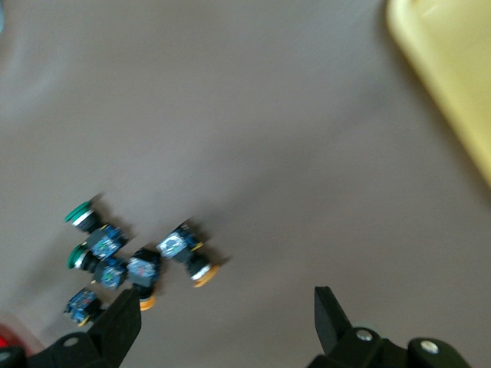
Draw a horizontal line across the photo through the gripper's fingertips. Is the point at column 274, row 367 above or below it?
below
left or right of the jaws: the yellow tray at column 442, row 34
right
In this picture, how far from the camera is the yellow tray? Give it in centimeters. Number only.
27.4
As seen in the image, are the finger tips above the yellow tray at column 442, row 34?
no
